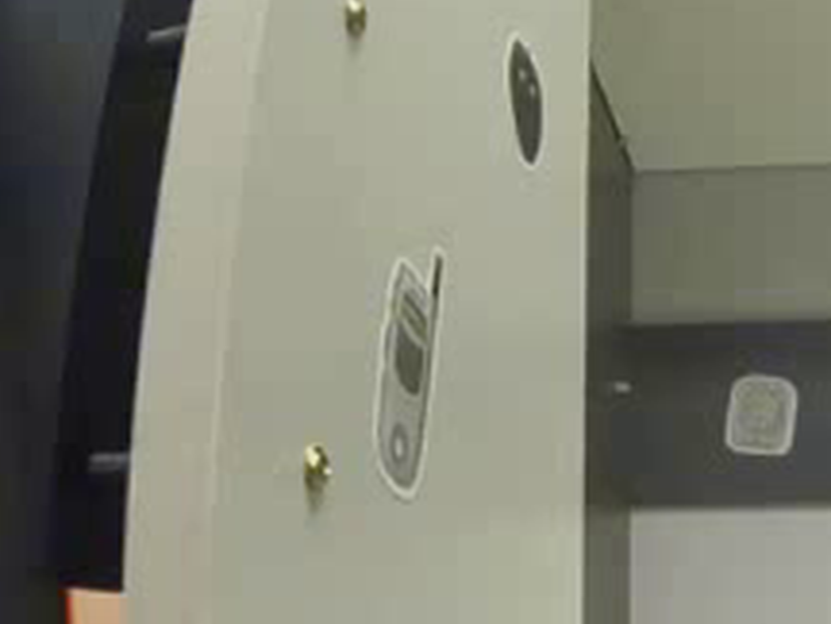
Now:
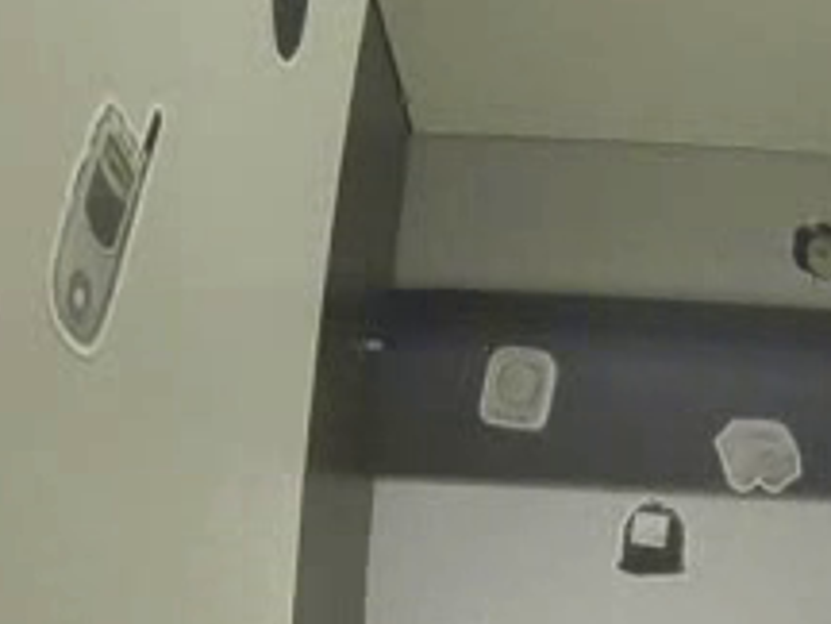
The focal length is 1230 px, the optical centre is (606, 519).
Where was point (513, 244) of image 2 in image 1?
[742, 275]
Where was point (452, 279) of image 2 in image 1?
[687, 313]
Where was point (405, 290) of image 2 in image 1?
[644, 327]
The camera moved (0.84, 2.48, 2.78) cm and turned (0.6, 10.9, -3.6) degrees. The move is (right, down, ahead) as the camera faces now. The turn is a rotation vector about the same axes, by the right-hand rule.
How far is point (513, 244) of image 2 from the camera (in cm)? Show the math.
Same point in image 1: (742, 275)
Lens distortion: too large to triangulate
Depth: about 73.8 cm
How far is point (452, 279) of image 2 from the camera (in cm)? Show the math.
Same point in image 1: (687, 313)
Lens distortion: too large to triangulate
Depth: about 73.4 cm
